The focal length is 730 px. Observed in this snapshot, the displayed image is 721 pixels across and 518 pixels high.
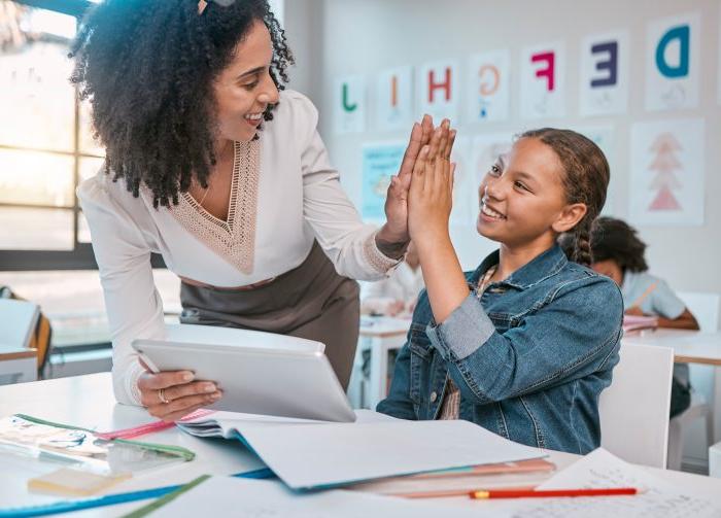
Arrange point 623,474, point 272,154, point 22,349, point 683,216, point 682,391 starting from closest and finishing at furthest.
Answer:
point 623,474 → point 272,154 → point 22,349 → point 682,391 → point 683,216

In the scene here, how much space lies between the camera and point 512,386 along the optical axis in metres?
1.05

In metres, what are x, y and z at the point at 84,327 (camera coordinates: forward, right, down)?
(4.14, -1.57, 0.39)

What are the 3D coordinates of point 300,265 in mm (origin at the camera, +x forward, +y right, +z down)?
(1554, -129, 13)

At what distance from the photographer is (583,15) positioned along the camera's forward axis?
3674mm

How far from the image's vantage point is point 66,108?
3.88 meters

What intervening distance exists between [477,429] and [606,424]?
47 cm

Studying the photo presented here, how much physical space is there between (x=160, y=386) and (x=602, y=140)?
309 cm

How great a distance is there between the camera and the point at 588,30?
3650 millimetres

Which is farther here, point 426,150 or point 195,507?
point 426,150

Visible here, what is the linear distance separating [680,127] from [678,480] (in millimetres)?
2941

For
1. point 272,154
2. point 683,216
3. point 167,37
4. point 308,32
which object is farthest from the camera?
point 308,32

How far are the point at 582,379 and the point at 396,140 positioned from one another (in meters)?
3.40

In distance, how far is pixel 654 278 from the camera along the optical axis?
2.87 m

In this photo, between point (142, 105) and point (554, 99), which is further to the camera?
point (554, 99)

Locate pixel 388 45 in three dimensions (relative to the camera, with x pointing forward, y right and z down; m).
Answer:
(4.48, 0.17, -1.32)

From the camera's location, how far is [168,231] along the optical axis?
4.38 feet

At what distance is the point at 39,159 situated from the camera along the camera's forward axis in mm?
3754

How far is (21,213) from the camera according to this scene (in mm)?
3672

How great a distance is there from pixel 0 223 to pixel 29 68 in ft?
2.68

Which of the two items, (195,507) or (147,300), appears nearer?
(195,507)

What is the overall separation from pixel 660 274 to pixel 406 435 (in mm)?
2943

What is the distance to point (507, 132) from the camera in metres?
3.92
